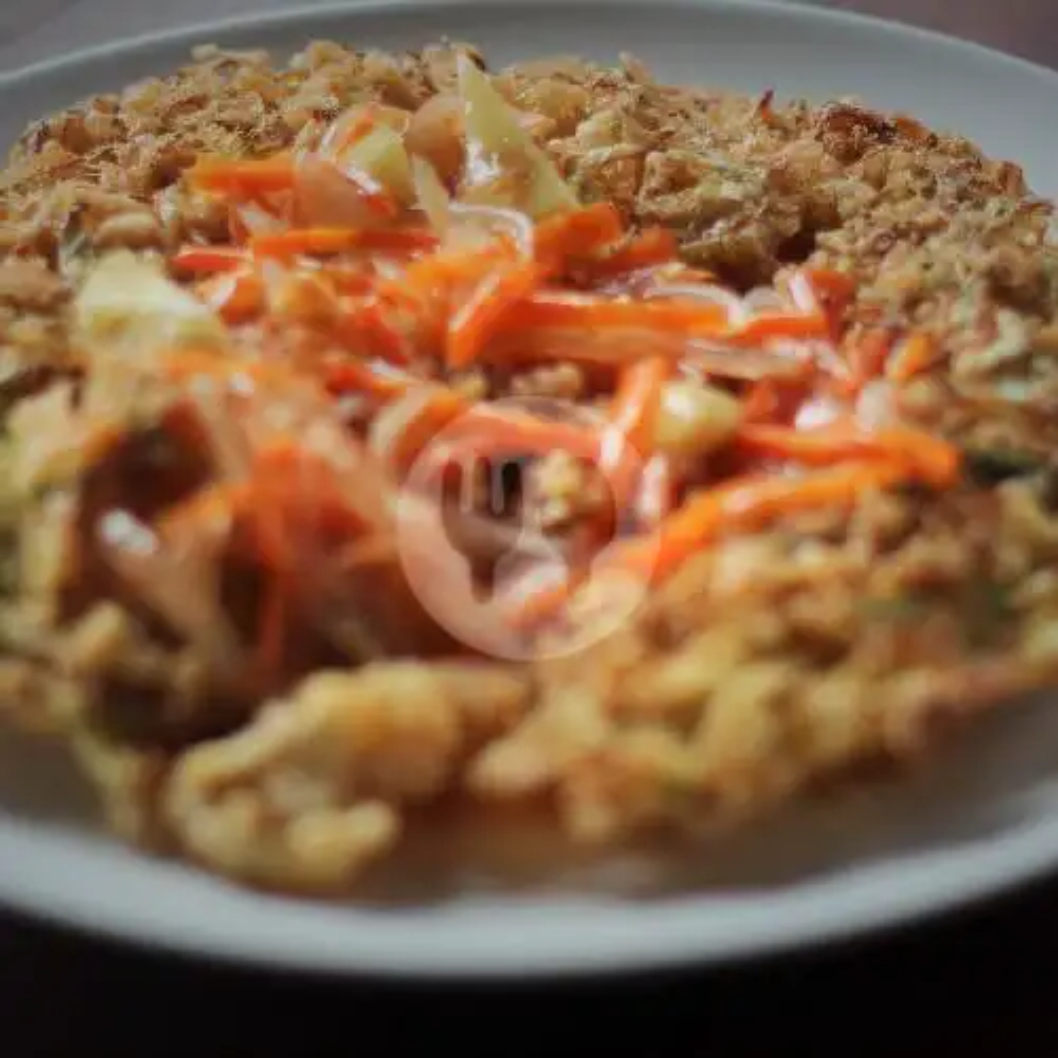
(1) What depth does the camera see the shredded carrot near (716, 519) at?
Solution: 323 millimeters
